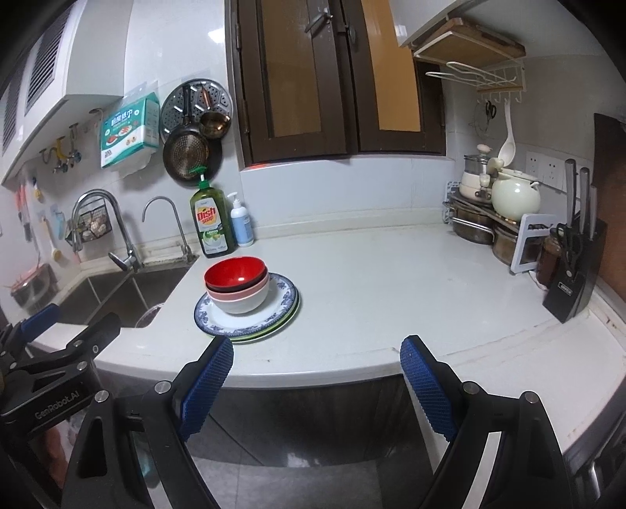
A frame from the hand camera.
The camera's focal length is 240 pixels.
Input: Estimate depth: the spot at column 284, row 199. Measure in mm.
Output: Roughly 769 mm
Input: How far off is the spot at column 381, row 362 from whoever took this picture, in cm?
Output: Roughly 33.5 cm
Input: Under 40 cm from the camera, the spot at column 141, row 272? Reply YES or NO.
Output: NO
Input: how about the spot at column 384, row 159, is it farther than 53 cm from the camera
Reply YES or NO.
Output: YES
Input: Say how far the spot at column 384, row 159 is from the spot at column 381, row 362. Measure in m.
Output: Roughly 0.635 m
